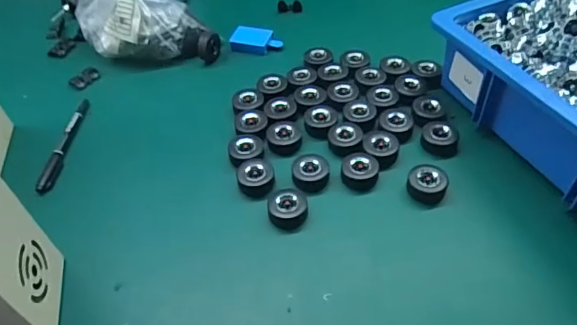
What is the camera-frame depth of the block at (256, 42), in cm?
63.6
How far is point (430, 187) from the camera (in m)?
0.446
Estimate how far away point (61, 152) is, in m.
0.525
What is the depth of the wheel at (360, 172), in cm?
46.9
